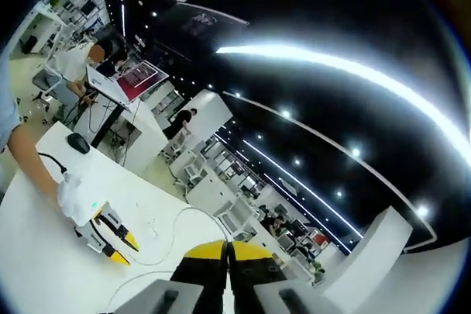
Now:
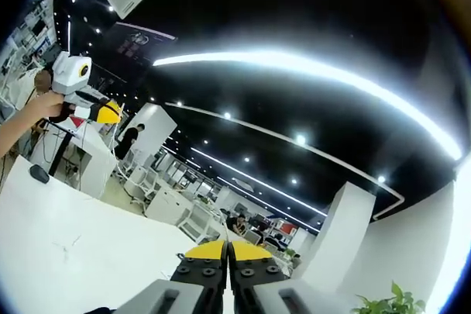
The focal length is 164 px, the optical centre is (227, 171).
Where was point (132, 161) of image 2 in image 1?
[182, 144]
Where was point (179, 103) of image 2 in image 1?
[237, 94]
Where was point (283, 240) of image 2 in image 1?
[312, 251]
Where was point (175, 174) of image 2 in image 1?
[222, 162]
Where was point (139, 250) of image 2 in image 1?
[177, 242]
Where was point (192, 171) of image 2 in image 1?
[240, 163]
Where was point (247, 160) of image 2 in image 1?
[297, 162]
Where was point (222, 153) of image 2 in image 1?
[274, 150]
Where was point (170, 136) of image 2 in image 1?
[223, 125]
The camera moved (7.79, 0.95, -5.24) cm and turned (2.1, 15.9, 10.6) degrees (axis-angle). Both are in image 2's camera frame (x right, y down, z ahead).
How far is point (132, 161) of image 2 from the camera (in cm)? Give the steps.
In image 1: (182, 144)
Lens distortion: too large to triangulate
Depth by eye ≈ 367.7 cm
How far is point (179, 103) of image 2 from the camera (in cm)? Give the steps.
In image 1: (237, 94)
Lens distortion: too large to triangulate
Depth by eye ≈ 408.8 cm
